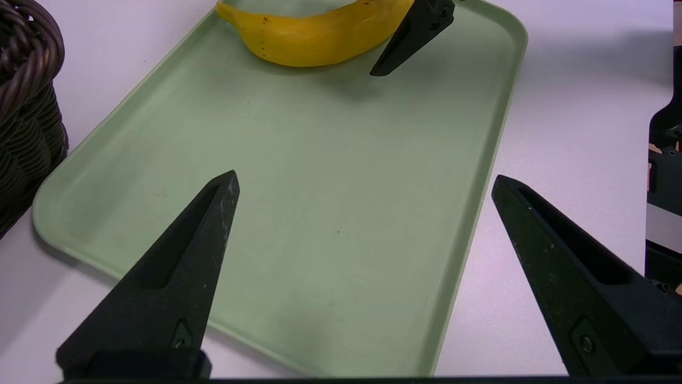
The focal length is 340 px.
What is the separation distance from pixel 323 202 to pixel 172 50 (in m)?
0.178

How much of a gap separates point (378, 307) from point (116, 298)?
179 millimetres

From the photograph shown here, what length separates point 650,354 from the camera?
0.200 feet

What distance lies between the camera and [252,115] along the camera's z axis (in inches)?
10.75

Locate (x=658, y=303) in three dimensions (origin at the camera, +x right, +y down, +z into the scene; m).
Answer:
(0.065, 0.022, 0.069)

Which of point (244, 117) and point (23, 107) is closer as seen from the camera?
point (23, 107)

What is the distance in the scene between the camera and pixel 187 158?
251mm

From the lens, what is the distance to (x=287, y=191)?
25.0cm

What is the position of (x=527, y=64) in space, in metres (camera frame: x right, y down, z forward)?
(0.188, -0.130, 0.341)

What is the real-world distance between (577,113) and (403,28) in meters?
0.201

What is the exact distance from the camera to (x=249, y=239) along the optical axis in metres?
0.232

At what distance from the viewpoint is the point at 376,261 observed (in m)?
0.237

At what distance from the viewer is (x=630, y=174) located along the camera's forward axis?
0.985 feet

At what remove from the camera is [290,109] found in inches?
11.02

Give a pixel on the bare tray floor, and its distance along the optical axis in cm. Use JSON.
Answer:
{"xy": [320, 187], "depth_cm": 25.5}

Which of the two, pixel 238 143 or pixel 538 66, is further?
pixel 538 66

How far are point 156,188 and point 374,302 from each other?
16.9 centimetres
